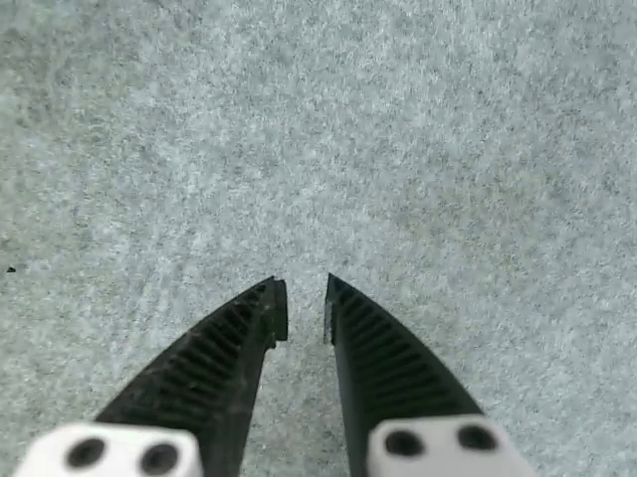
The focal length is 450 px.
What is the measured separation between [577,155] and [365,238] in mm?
116

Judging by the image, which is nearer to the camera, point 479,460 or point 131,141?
point 479,460

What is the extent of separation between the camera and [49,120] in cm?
18.2

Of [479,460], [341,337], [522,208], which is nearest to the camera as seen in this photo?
[479,460]

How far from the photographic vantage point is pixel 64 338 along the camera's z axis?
0.206m

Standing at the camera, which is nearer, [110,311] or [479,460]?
[479,460]

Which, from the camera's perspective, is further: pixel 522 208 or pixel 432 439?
pixel 522 208

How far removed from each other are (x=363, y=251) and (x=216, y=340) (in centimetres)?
12.4

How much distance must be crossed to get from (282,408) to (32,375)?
11.9cm

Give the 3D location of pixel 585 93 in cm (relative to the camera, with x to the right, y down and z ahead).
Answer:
(13.3, -6.8, 22.1)

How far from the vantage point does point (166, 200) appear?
0.649ft

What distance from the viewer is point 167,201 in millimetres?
198

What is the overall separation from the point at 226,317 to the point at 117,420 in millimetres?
40

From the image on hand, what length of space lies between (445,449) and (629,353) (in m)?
0.259

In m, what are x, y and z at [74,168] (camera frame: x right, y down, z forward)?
(-0.099, -0.027, 0.188)

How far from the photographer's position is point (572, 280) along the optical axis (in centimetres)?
24.8

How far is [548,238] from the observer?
0.239 meters

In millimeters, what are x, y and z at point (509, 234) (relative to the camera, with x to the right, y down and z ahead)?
(101, 1, 234)

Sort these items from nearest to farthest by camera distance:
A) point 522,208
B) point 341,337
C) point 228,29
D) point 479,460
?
point 479,460 < point 341,337 < point 228,29 < point 522,208

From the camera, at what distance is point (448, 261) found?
231 millimetres

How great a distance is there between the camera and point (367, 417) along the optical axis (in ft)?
0.277

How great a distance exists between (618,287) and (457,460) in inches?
9.30

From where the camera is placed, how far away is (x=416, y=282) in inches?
9.08
